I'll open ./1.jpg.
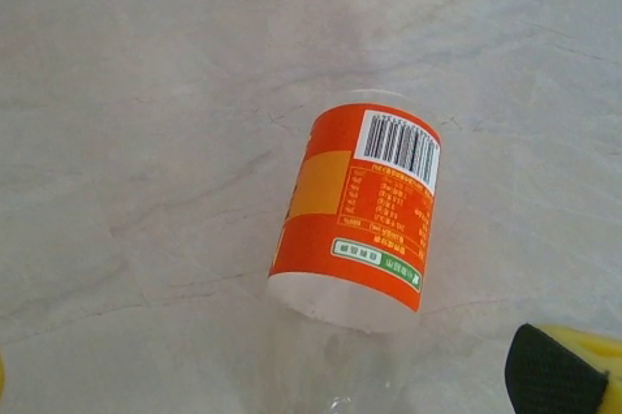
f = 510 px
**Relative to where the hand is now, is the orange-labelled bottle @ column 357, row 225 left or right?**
Right

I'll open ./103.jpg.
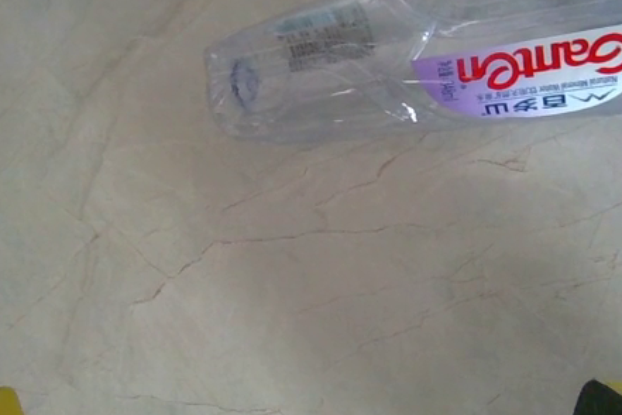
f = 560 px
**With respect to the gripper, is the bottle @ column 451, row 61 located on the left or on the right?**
Right

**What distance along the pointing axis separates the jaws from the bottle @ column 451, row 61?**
About 4.2 inches

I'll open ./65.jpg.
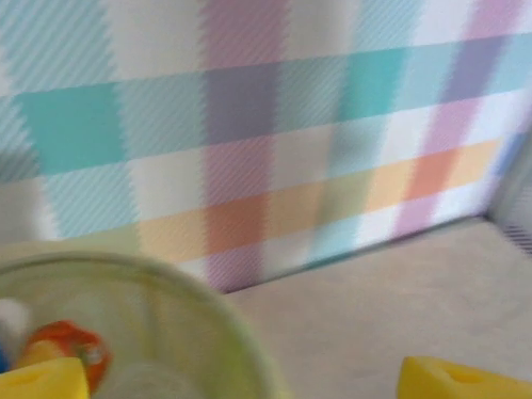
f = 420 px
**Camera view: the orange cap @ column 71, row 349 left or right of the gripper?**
Left

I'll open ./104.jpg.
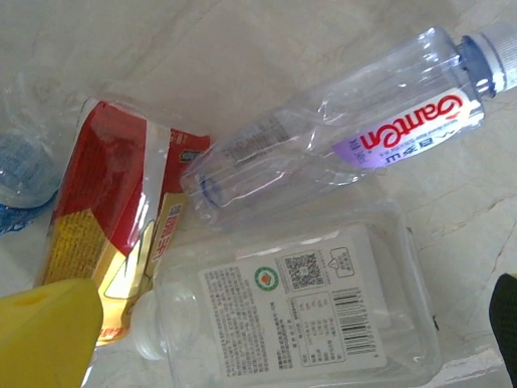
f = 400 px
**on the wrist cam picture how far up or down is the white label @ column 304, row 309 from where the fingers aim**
Down: 3.1 inches

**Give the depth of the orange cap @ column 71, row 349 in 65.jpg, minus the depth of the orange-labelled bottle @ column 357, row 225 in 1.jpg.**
4.9 inches

